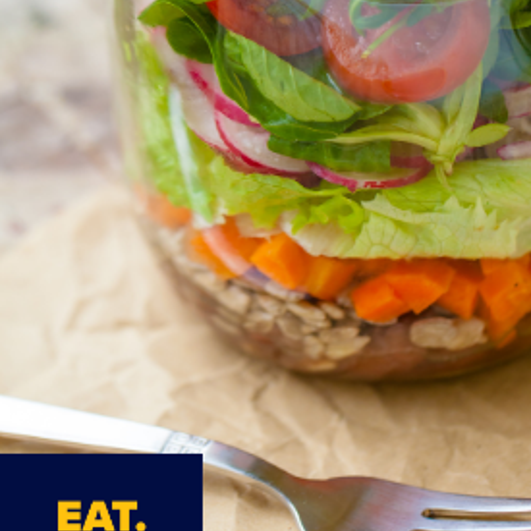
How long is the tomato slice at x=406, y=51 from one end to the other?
30 mm

